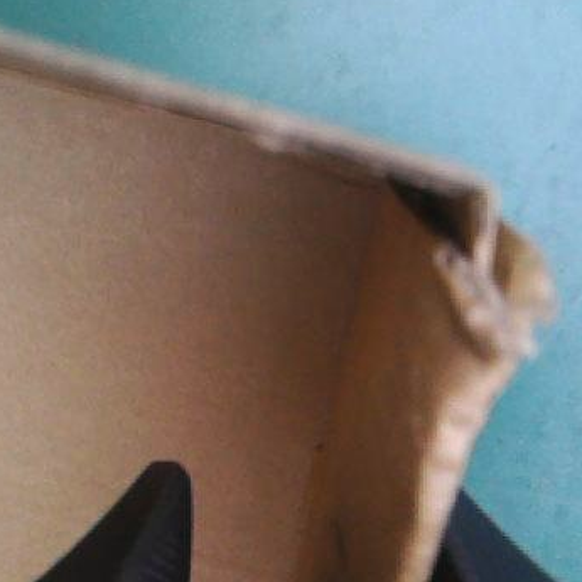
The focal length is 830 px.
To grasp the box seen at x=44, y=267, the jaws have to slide left.
